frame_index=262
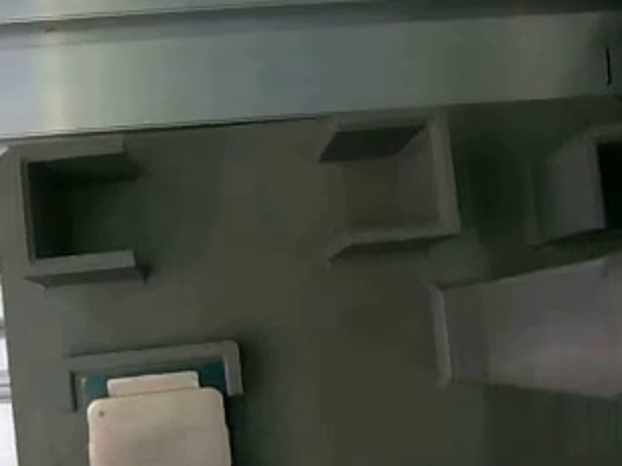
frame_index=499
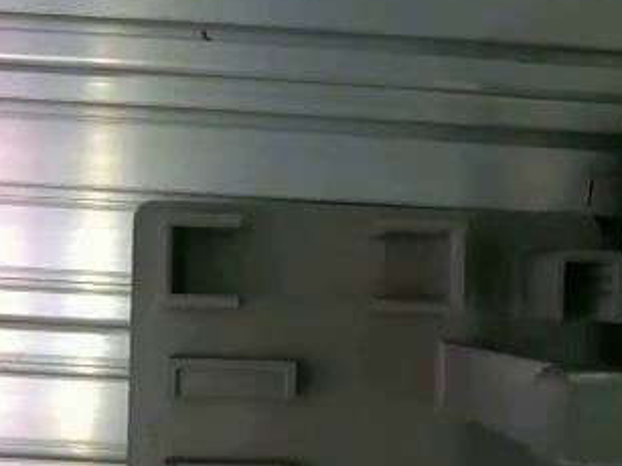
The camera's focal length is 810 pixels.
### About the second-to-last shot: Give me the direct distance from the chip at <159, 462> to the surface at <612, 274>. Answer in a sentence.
The chip at <159, 462> and the surface at <612, 274> are 14.9 cm apart.

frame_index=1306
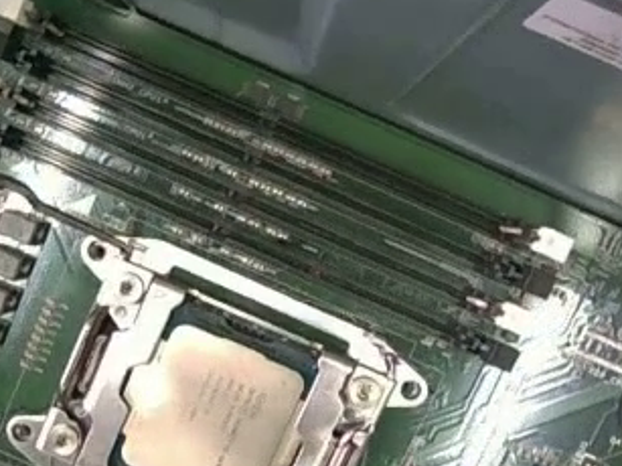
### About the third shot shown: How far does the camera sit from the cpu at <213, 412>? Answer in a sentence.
Along the camera's viewing axis, the cpu at <213, 412> is 21.3 cm out.

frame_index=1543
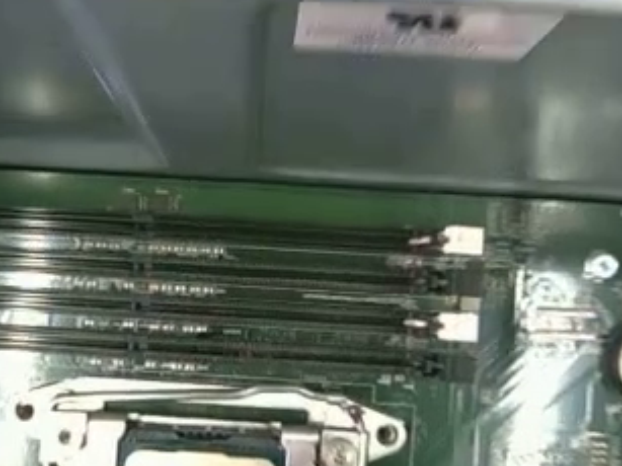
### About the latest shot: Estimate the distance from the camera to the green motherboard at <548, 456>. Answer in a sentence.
The green motherboard at <548, 456> sits 21.2 cm from the camera.

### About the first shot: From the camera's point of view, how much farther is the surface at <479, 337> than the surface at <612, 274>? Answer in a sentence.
Relative to the camera, the surface at <479, 337> is deeper than the surface at <612, 274> by 8.9 cm.

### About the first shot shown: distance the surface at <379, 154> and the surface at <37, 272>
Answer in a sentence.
The distance separating the surface at <379, 154> and the surface at <37, 272> is roughly 11.6 cm.

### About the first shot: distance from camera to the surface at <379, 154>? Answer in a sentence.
Seen from the camera, the surface at <379, 154> lies at a depth of 26.8 cm.

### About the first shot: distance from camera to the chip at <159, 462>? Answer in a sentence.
The camera is separated from the chip at <159, 462> by 23.9 cm.

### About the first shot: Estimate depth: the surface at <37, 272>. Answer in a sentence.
From where the picture was taken, the surface at <37, 272> is about 21.8 cm away.

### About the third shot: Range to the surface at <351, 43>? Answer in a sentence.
The surface at <351, 43> lies at roughly 17.0 cm from the camera.

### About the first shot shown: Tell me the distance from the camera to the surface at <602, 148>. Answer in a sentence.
The estimated depth of the surface at <602, 148> from the camera is 25.2 cm.

